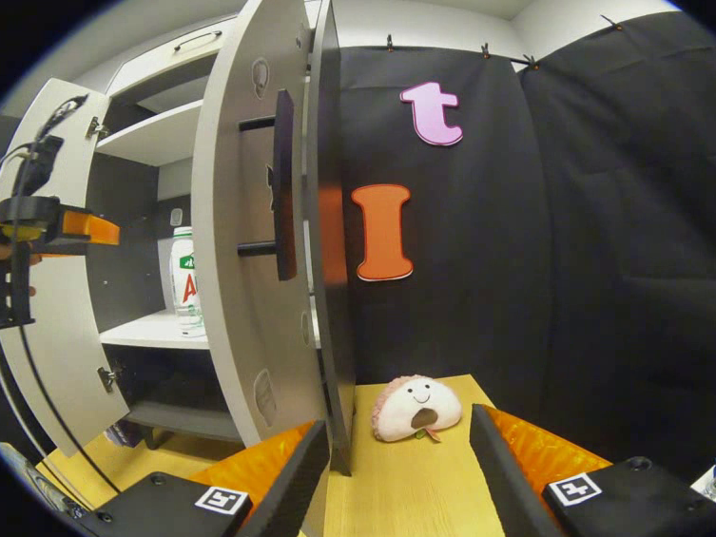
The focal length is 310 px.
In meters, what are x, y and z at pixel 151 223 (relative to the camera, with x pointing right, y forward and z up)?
(-0.560, 0.675, 0.146)

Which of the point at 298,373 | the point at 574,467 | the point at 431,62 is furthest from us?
the point at 431,62

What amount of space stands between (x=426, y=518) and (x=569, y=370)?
757mm

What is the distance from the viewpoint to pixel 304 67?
37.6cm

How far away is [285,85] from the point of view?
290 millimetres

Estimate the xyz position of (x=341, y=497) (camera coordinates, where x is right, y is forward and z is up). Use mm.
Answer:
(-43, 392, -457)

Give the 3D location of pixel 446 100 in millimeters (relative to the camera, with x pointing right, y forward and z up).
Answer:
(279, 852, 657)

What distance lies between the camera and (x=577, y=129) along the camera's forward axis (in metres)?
0.699

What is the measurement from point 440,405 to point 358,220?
0.605 m

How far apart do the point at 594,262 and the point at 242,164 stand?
0.943 metres

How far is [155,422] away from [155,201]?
0.624 meters

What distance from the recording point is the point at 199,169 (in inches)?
5.89

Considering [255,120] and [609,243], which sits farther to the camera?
[609,243]

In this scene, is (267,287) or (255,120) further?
(267,287)

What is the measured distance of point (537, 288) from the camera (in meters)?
0.868

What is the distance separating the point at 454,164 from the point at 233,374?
2.987ft

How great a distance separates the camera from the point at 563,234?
2.664 feet

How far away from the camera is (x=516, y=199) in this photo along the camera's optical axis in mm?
860

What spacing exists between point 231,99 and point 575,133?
1.032 m

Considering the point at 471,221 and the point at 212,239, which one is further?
the point at 471,221

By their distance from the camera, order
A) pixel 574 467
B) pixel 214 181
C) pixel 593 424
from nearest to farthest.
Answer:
1. pixel 574 467
2. pixel 214 181
3. pixel 593 424

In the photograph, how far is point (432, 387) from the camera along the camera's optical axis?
61.0 centimetres

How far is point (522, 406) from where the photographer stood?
0.890 metres
